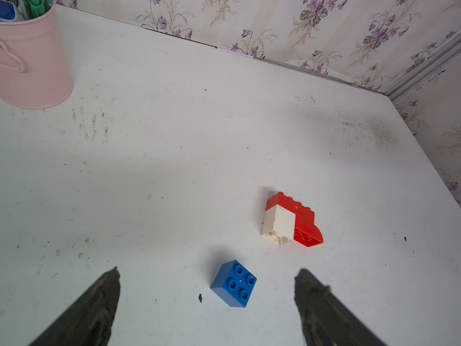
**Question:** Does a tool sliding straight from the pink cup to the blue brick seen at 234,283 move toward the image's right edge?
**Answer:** Yes

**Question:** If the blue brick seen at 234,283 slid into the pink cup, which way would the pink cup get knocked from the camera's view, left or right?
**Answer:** Left

